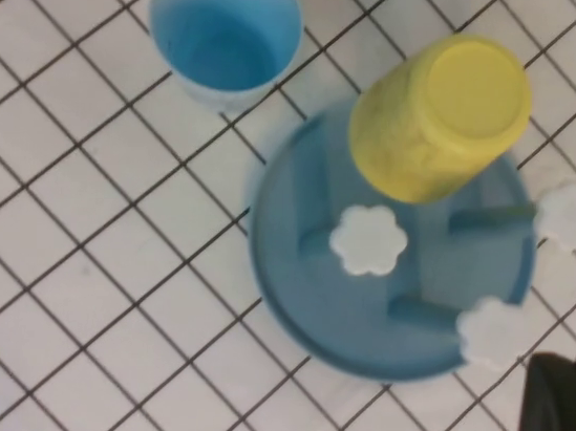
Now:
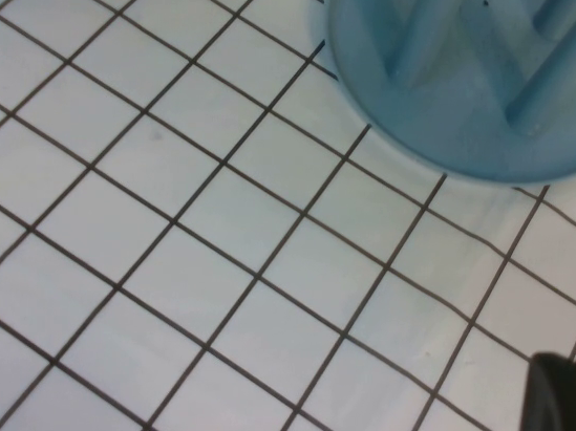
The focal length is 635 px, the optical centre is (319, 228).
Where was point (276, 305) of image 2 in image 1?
out of view
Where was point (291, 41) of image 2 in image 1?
[225, 199]
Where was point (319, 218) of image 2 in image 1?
[200, 368]
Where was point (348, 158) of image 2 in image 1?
[241, 319]
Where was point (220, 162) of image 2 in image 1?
[133, 303]
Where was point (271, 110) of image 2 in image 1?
[188, 263]
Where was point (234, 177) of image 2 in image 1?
[141, 320]
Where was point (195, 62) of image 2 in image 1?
[135, 205]
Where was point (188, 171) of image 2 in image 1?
[105, 307]
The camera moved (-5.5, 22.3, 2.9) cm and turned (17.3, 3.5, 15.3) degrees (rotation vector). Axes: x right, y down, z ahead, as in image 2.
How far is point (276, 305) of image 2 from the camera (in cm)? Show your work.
Match in image 1: out of view, so can't triangulate
Estimated depth ≈ 29.6 cm
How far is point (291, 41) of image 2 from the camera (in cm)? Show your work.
Match in image 1: (225, 199)
Lens distortion: small
With the camera's turn undone = (225, 199) rotated by (-17.3, -3.5, -15.3) degrees = (203, 426)
Disparity in y = 426 − 41 = 385 px
Pixels from centre = 426 − 228 = 198 px
Depth = (focal length × move down − pixels from centre × move ahead) / disparity = (635 × 22.3 − 198 × 2.9) / 385 = (14160.5 − 574.2) / 385 = 13586.3 / 385 = 35.3 cm
